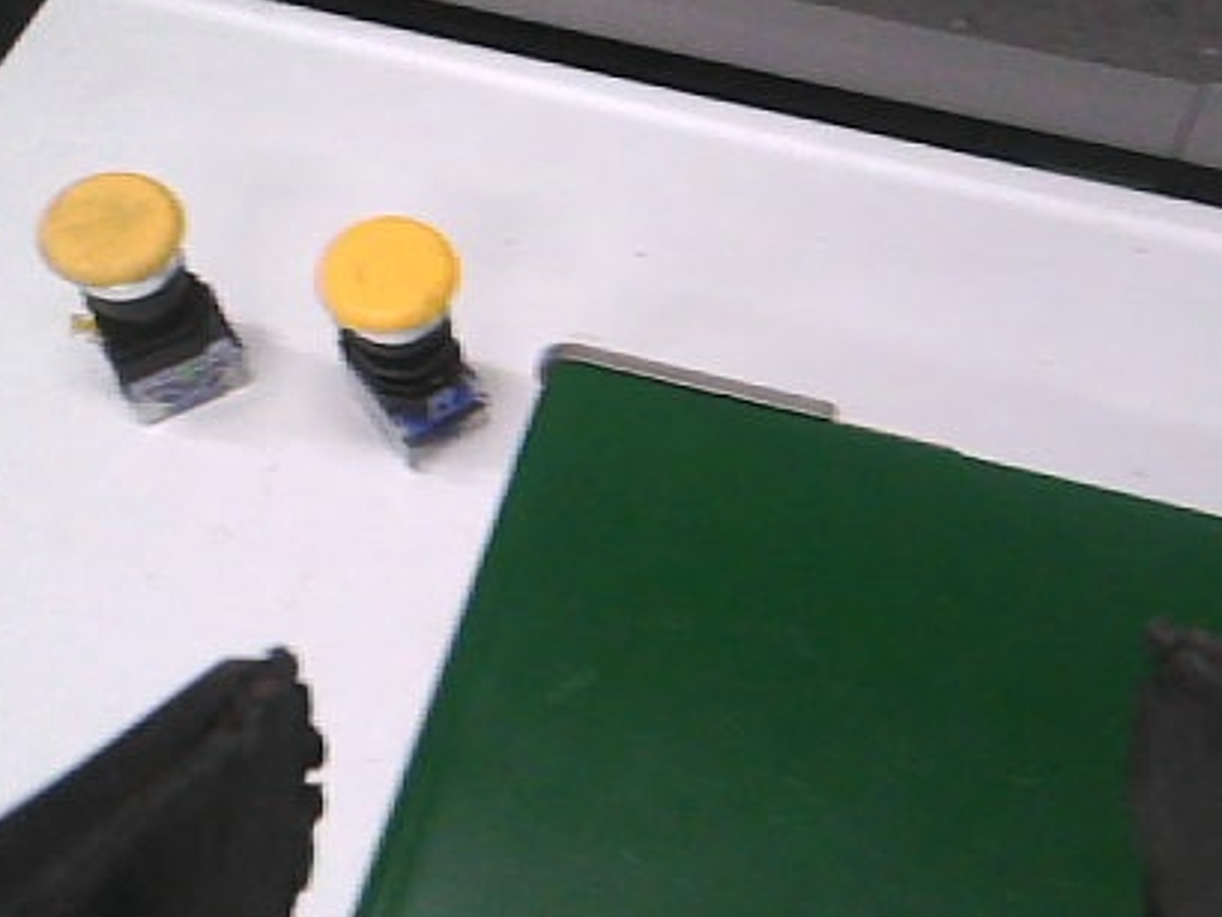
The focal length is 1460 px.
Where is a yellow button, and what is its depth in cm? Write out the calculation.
Location: (112, 225)
Edges: (112, 174), (112, 285)
Apparent size = 285 - 174 = 111 px
True size ≈ 3.1 cm
Distance = focal length · true size / apparent size = 1460 · 3.1 / 111 = 40.8 cm
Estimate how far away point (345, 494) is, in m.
0.45
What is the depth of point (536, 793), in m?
0.33
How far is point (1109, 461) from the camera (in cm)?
47.3
